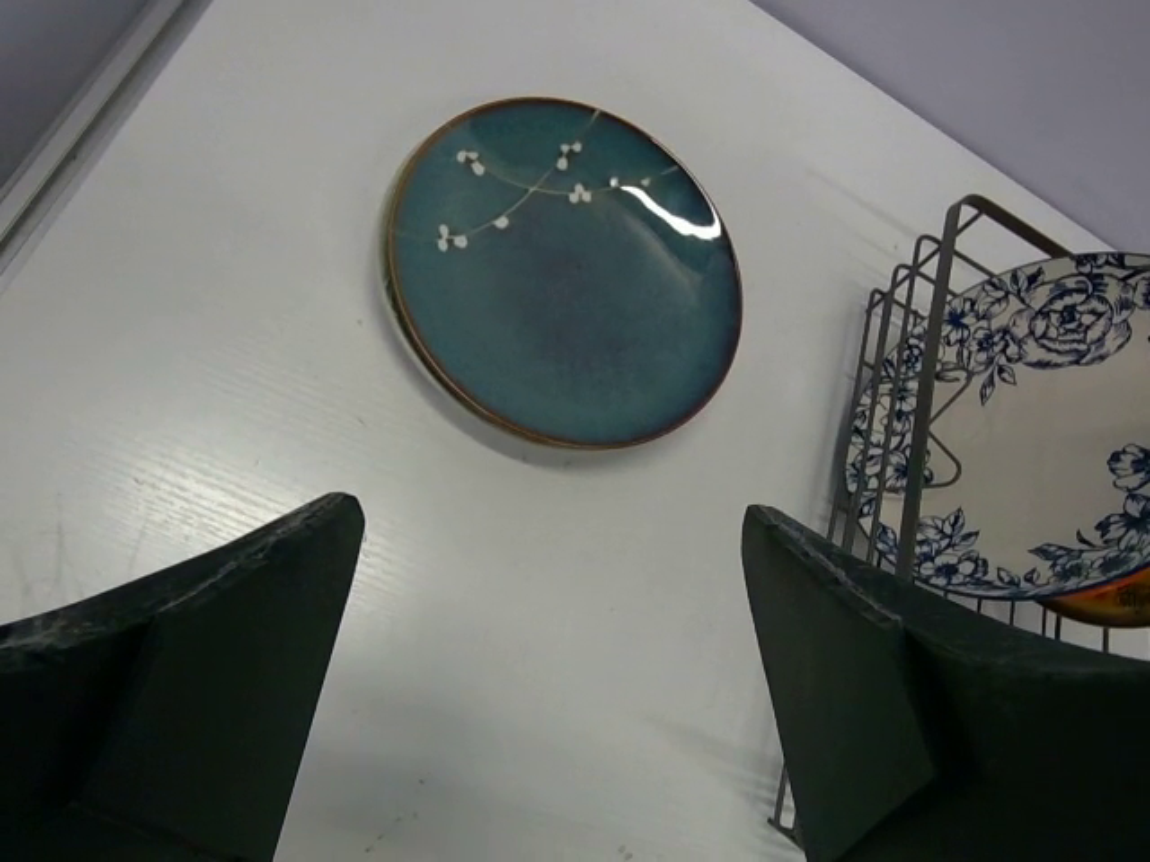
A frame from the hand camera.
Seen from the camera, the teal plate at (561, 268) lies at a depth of 41.8 centimetres.
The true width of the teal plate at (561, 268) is 21.5 centimetres.
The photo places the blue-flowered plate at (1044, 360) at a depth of 40.4 centimetres.
